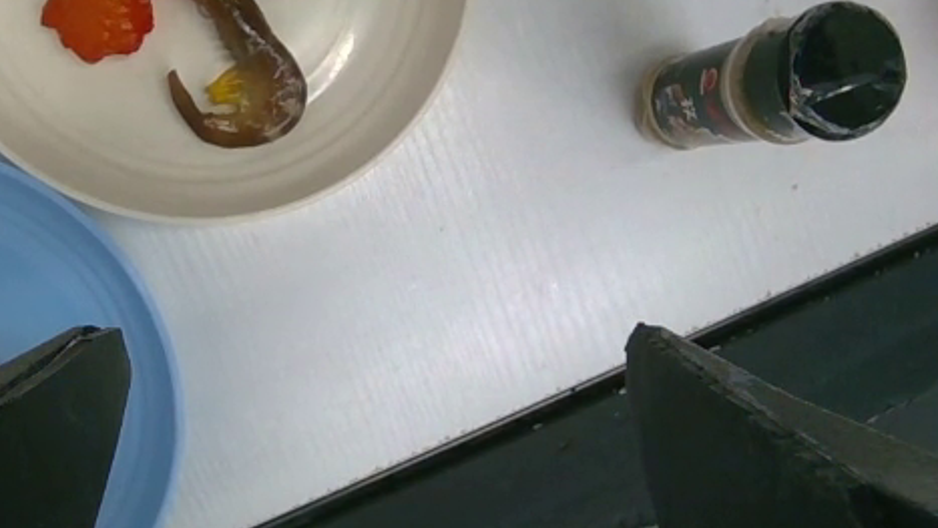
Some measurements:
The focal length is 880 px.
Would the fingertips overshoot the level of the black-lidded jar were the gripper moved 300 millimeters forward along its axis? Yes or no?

yes

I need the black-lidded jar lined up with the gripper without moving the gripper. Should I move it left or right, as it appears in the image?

left

